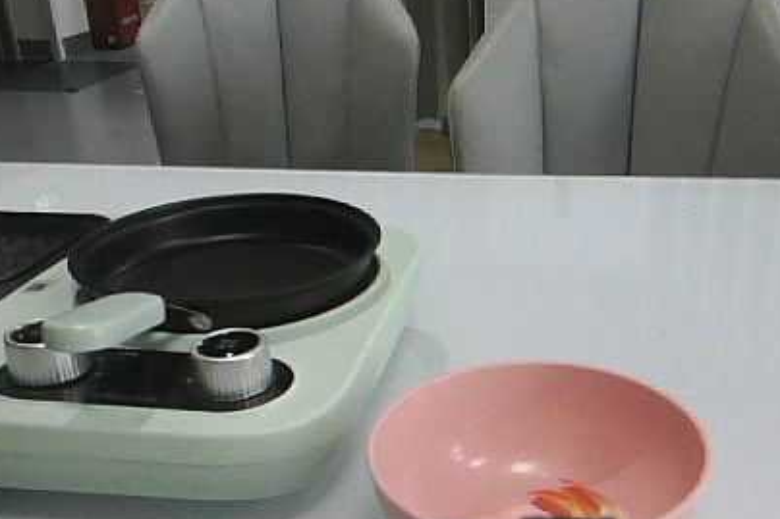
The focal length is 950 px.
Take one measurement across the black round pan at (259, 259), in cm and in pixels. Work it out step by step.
Real size ~ 15.8 cm
Opposite edges: (70, 269), (375, 255)
Apparent size = sqrt((375 - 70)**2 + (269 - 255)**2) = 305 px
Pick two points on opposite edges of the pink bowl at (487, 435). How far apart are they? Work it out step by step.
Real size ~ 12.5 cm
Opposite edges: (371, 470), (707, 470)
Apparent size = 707 - 371 = 336 px
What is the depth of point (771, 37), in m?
1.187
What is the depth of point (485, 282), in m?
0.668
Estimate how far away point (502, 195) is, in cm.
85.0
